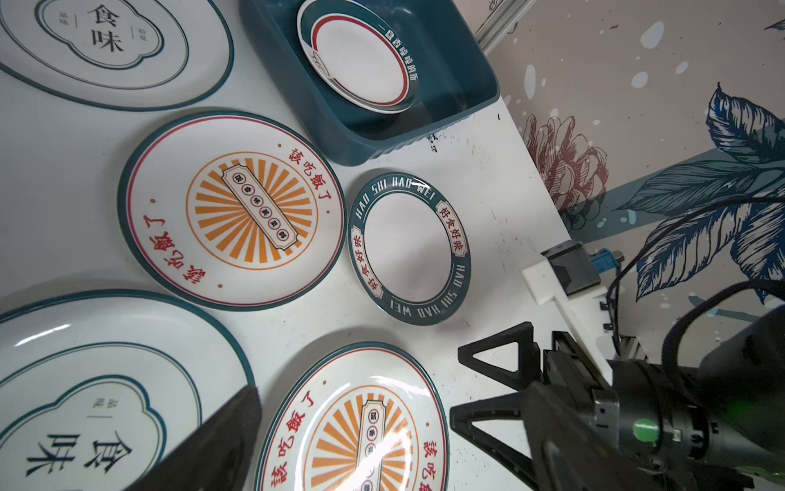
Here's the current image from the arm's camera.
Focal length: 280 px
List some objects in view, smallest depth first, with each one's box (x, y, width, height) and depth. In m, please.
1. small plate with teal rim: [0, 290, 255, 201]; 0.180 m
2. white oval plate: [0, 0, 233, 110]; 0.243 m
3. white plate with orange sunburst: [118, 111, 227, 199]; 0.248 m
4. white plate with orange sunburst: [254, 342, 195, 149]; 0.262 m
5. small plate with teal rim: [348, 172, 123, 153]; 0.355 m
6. small plate with teal rim: [297, 0, 122, 114]; 0.383 m
7. teal plastic bin: [239, 0, 260, 166]; 0.494 m

